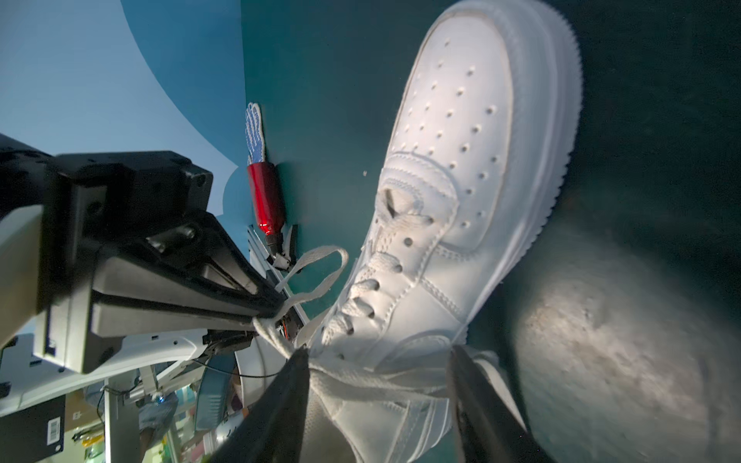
Question: Which of the shoe @ column 482, row 143 and the red bottle is the camera farther from? Tell me briefly.
Answer: The red bottle, by depth.

Question: For a 0.87 inches opening, is the red bottle narrow enough?
Answer: No.

